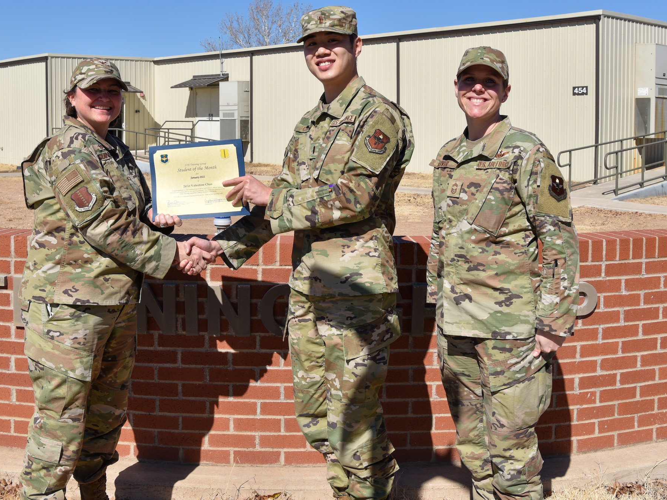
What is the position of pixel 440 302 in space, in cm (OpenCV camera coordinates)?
(47, 23, 315)

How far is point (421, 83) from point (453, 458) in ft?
62.0

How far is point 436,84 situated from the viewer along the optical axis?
2129 centimetres

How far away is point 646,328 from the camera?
4.04m

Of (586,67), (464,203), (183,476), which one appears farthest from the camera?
(586,67)

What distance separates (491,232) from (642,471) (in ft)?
6.10

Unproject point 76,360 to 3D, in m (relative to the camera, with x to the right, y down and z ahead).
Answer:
(-1.08, 0.46, 3.01)

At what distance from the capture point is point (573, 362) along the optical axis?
3.94m

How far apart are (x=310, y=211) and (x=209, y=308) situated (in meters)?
1.06

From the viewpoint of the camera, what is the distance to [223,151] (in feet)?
11.2

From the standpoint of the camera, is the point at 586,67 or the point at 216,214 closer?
the point at 216,214

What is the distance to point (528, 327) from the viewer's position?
2.92 metres

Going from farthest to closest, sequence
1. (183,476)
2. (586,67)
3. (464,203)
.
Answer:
(586,67)
(183,476)
(464,203)

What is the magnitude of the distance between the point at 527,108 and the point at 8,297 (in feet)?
58.3

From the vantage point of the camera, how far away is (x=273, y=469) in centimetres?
382

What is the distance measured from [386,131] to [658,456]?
2.45 m

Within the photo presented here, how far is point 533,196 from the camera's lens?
2.84 meters

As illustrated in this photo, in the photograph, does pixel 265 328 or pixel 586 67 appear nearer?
pixel 265 328

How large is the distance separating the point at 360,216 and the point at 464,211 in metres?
0.43

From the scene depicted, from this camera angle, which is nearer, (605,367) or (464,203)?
(464,203)

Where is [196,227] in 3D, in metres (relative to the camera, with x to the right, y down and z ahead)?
(-2.37, -0.39, 12.42)

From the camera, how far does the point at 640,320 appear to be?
13.2 ft

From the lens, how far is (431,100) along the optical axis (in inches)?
847
